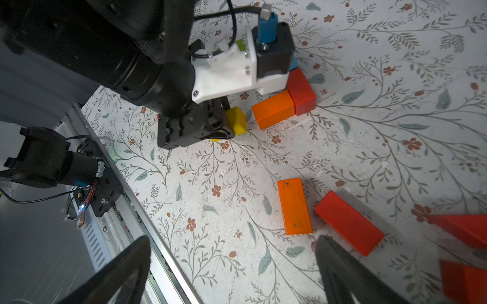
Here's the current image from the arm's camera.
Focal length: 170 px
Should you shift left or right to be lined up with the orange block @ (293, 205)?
Right
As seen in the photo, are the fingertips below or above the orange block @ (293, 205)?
Below
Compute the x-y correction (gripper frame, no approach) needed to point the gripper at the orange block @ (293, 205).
Right 6.7 cm / down 5.9 cm
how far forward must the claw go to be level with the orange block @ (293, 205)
9.3 cm
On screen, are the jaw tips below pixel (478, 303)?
No
